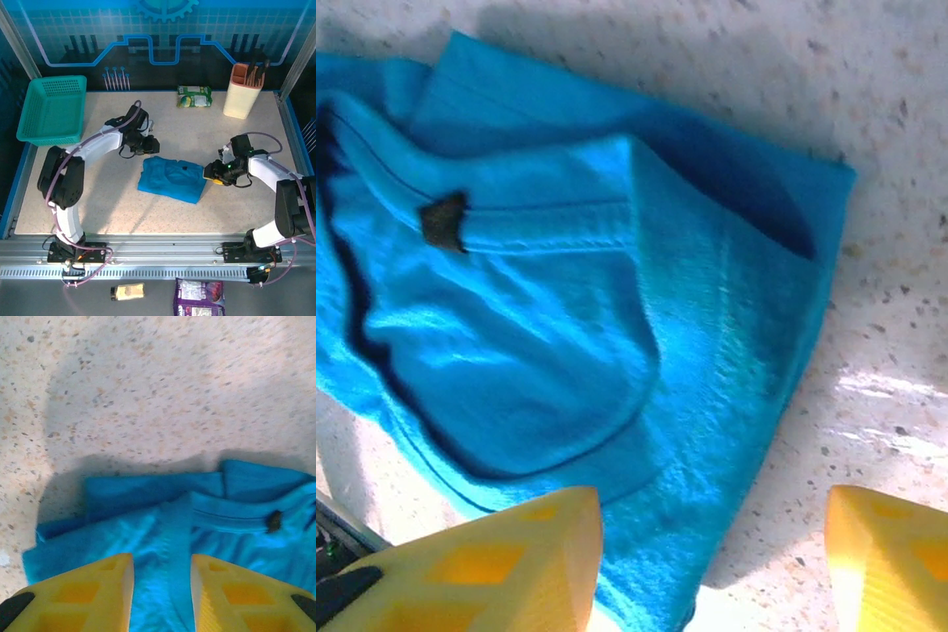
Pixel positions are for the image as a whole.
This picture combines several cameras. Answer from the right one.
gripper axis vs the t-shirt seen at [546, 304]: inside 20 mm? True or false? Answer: False.
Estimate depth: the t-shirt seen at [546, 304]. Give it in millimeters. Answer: 131
